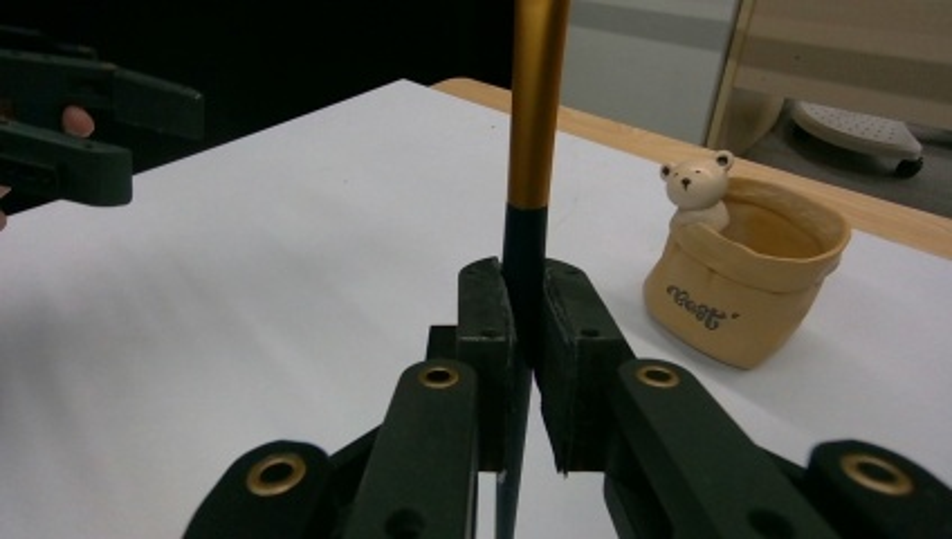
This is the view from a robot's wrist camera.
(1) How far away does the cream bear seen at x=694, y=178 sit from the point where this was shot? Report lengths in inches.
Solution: Looks like 8.9 in.
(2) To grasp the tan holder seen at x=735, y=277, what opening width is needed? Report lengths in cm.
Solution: It measures about 6.9 cm.
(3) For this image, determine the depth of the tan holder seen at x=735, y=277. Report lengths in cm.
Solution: Roughly 22.8 cm.
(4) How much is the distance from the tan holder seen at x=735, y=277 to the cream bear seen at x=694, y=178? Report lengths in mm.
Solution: Roughly 50 mm.
